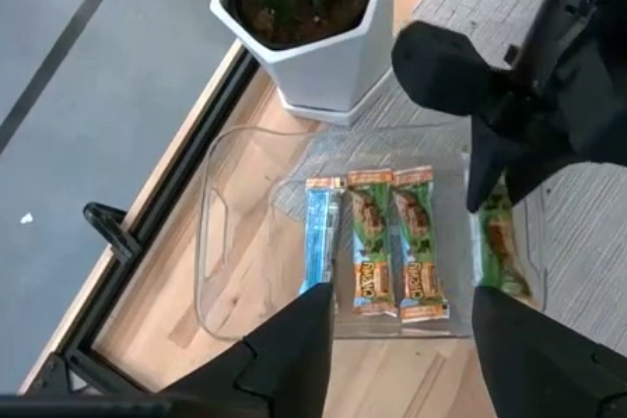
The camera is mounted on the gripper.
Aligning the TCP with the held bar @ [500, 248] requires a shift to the right.
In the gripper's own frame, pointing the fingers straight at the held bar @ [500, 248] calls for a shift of 8.2 centimetres right and 6.7 centimetres down.
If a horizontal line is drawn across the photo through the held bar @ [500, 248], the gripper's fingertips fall below it.
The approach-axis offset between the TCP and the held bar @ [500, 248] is 20.5 centimetres.
